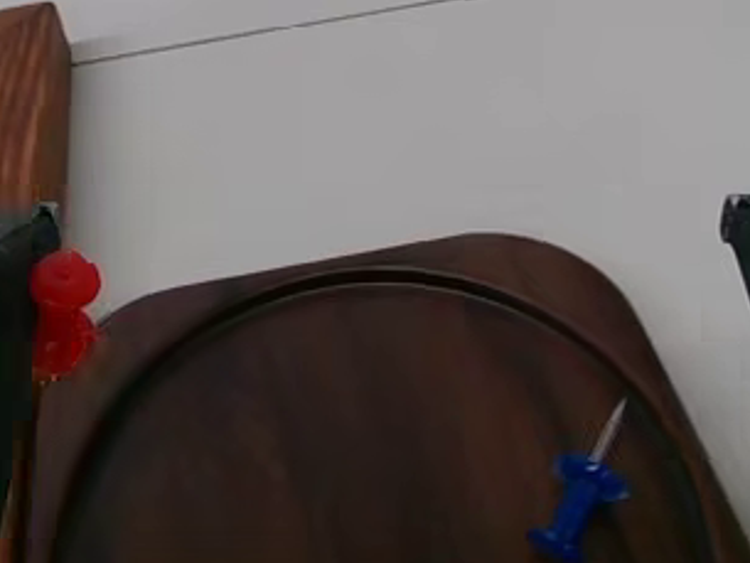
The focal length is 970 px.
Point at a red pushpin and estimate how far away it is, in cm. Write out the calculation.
Location: (60, 298)
Edge pixels: (66, 249), (66, 374)
Span in the image = 374 − 249 = 125 px
Actual span ≈ 1.2 cm
Depth = focal length × actual span / span in the image = 970 × 1.2 / 125 = 9.3 cm
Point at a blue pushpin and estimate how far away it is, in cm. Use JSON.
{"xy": [584, 490], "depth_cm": 13.3}
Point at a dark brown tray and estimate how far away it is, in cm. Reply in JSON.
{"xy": [308, 515], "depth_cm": 13.6}
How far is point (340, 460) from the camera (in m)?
0.14
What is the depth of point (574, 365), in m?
0.15
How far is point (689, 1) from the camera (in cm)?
21.1
